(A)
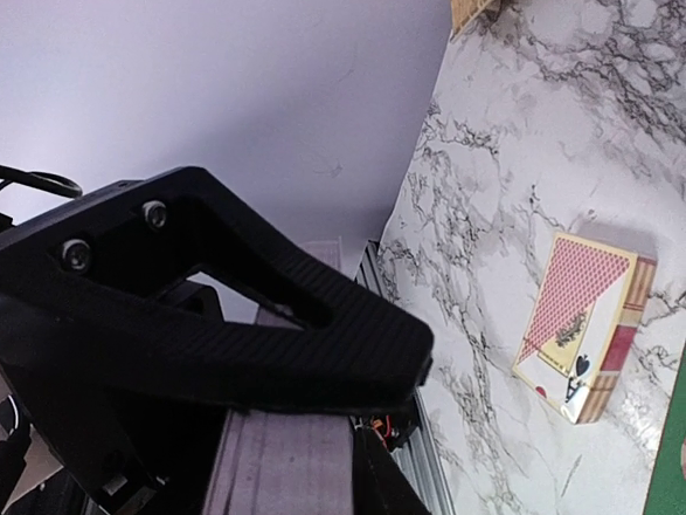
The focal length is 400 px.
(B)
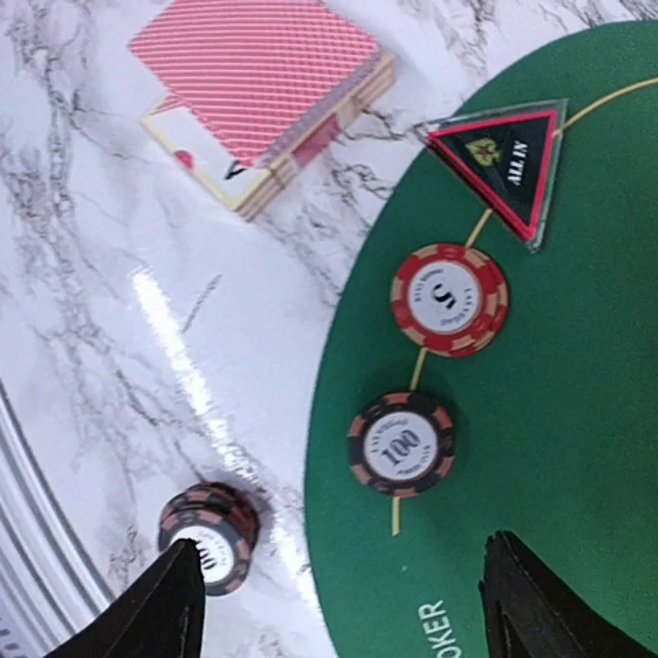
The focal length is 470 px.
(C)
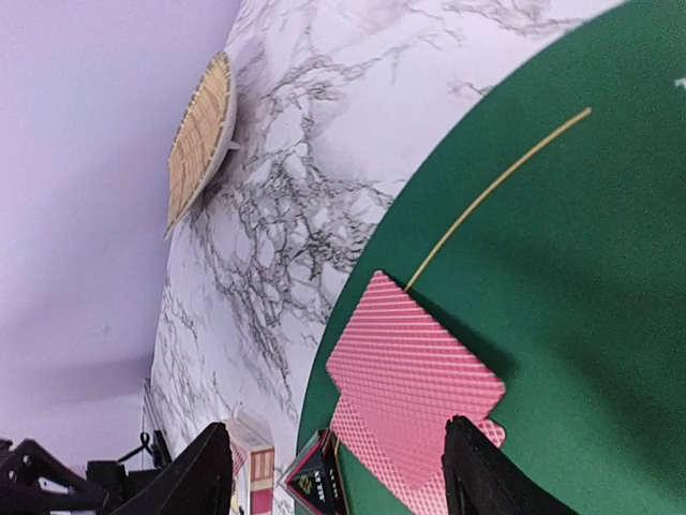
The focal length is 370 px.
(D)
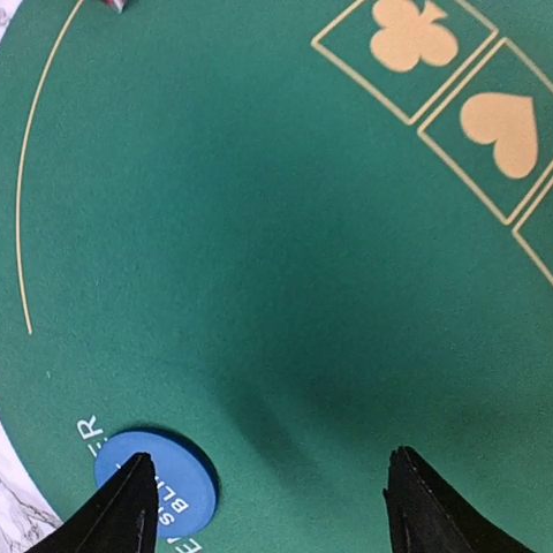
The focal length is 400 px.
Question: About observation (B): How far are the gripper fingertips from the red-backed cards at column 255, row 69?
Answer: 162 millimeters.

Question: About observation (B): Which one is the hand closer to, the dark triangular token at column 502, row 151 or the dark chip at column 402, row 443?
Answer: The dark chip.

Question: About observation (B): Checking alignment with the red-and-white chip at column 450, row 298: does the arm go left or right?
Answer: Right.

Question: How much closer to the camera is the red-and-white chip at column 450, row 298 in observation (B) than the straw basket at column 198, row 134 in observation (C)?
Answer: 250 millimeters.

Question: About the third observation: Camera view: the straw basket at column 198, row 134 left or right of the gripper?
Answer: Left.

